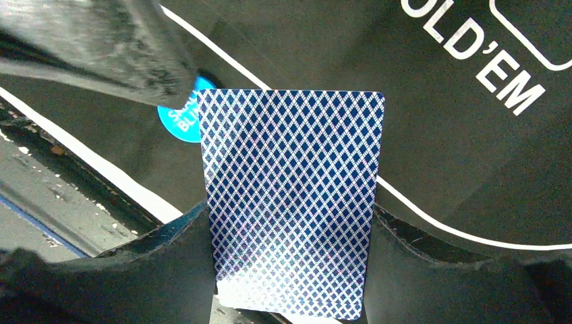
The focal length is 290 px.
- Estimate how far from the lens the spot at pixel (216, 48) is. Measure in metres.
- roughly 0.200 metres
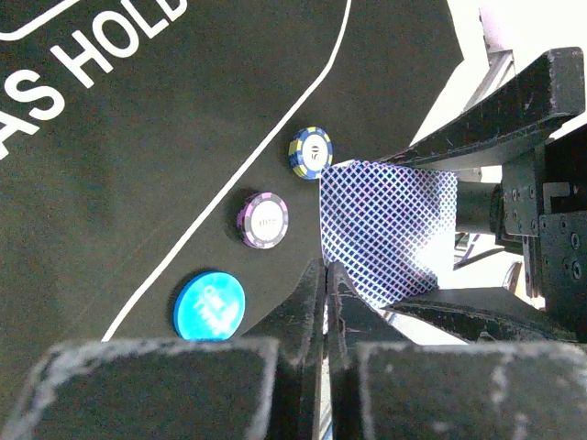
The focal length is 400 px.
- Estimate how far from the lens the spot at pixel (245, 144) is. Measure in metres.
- roughly 0.277 metres
